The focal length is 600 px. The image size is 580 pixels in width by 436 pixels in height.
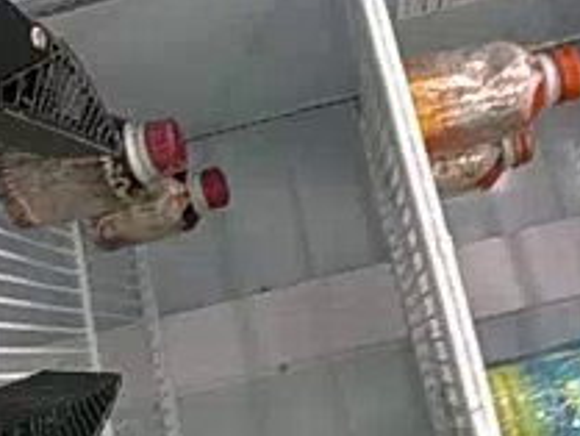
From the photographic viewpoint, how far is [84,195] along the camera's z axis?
0.417 metres

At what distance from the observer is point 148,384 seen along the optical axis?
66.8 centimetres

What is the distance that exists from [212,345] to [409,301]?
225 mm

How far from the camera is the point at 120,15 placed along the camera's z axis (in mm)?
466

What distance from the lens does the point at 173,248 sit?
72.2 centimetres

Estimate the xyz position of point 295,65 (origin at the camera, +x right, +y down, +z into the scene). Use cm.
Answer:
(0.6, -14.7, 59.7)

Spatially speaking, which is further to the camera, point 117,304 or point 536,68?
point 117,304

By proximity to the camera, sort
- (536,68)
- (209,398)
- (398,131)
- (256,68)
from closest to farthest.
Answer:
(398,131) < (536,68) < (256,68) < (209,398)

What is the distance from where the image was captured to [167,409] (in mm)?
661

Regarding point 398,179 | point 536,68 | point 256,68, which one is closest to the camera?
point 536,68

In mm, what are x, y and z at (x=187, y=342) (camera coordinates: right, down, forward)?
(-115, 142, 679)

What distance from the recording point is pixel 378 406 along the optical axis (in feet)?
2.107

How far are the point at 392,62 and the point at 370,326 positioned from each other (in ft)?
1.210

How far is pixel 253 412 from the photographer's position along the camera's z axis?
657 millimetres

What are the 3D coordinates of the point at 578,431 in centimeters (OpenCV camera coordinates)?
(17.3, 12.8, 34.3)

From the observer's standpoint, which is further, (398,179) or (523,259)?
(523,259)

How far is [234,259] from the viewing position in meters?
0.709

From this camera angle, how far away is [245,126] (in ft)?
2.350

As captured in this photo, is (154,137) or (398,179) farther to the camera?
(398,179)

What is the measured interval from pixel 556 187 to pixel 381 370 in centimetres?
29.0

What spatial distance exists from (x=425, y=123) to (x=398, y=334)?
310mm

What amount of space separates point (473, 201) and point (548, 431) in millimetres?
378

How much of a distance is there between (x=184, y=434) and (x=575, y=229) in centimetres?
48.7
